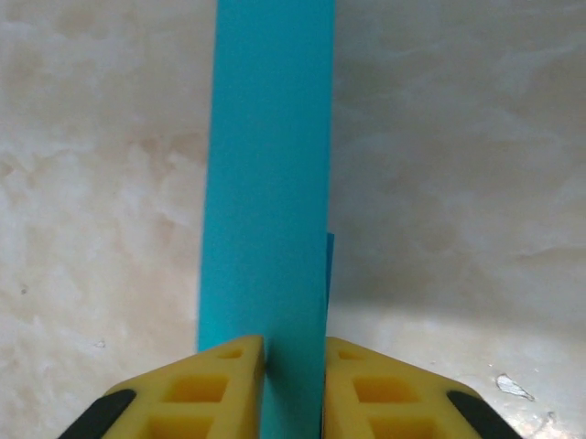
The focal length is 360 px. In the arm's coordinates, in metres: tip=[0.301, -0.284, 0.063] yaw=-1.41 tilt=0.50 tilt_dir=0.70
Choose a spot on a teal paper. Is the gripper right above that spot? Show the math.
Teal paper: pixel (265, 217)
Where the gripper would land: (290, 353)
Gap right in the image ~ -0.010 m
Gap up in the image ~ 0.035 m
Image right, in the arm's axes = (cos(yaw), sin(yaw)) = (cos(-1.41), sin(-1.41)) = (0.160, -0.987)
Image up, in the arm's axes = (-sin(yaw), cos(yaw)) = (0.987, 0.160)
Move = gap right * image right + gap up * image up = -0.010 * (0.160, -0.987) + 0.035 * (0.987, 0.160) = (0.033, 0.015) m
New position = tip + move = (0.301, -0.284) + (0.033, 0.015) = (0.334, -0.269) m
Distance to move = sqrt(0.033**2 + 0.015**2) = 0.036 m
Lined up (within 0.02 m)? 0.036 >= 0.02, so no
